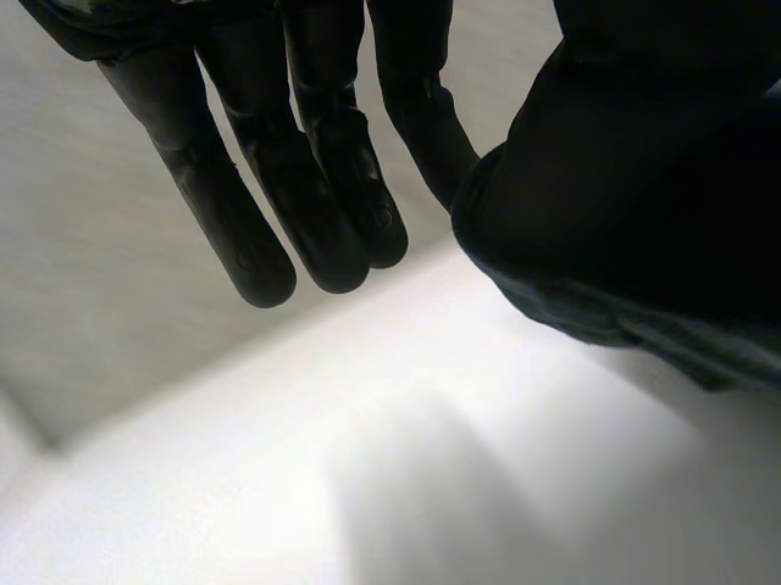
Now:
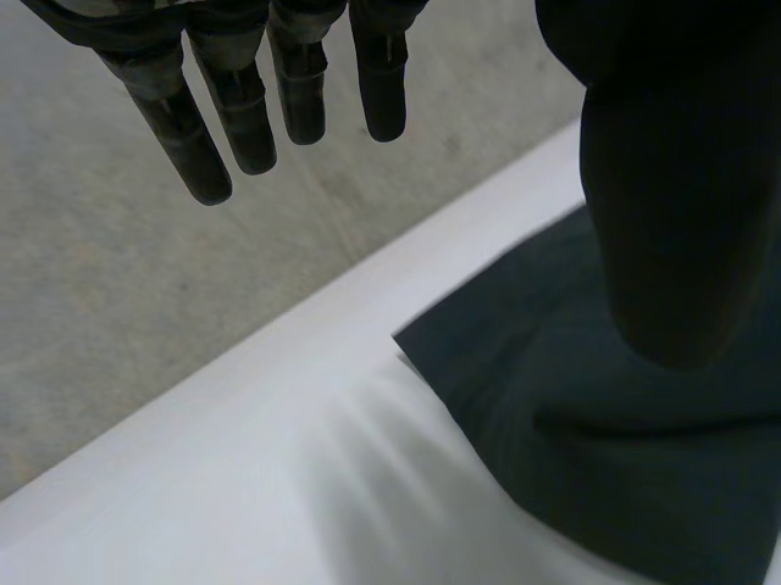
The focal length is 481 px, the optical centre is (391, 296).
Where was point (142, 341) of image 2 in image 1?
[204, 313]
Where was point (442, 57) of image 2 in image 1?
[516, 63]
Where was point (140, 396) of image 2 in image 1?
[198, 362]
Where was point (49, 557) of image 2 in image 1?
[110, 495]
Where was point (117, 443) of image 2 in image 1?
[174, 402]
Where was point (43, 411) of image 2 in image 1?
[116, 364]
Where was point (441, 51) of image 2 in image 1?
[515, 57]
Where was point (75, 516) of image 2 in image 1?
[133, 462]
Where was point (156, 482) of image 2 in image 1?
[201, 446]
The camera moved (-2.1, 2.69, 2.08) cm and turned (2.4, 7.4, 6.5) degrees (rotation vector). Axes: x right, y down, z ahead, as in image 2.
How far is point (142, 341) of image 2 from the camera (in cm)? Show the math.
Match in image 1: (204, 313)
Lens distortion: small
Corrected for the turn = (204, 313) rotated by (-2.4, -7.4, -6.5) degrees = (132, 361)
Parallax in y = 361 - 341 = 20 px
Pixels from centre = 361 - 296 = 65 px
Depth = (focal length × move down - pixels from centre × move ahead) / parallax = (481 × 2.69 - 65 × 2.08) / 20 = (1293.89 - 135.2) / 20 = 1158.69 / 20 = 57.9 cm
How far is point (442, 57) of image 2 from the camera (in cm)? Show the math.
Match in image 1: (516, 63)
Lens distortion: small
Corrected for the turn = (516, 63) rotated by (-2.4, -7.4, -6.5) degrees = (425, 83)
Parallax in y = 83 - 57 = 26 px
Pixels from centre = 83 - 296 = -213 px
Depth = (focal length × move down - pixels from centre × move ahead) / parallax = (481 × 2.69 - (-213) × 2.08) / 26 = (1293.89 - (-443.04)) / 26 = 1736.93 / 26 = 66.8 cm
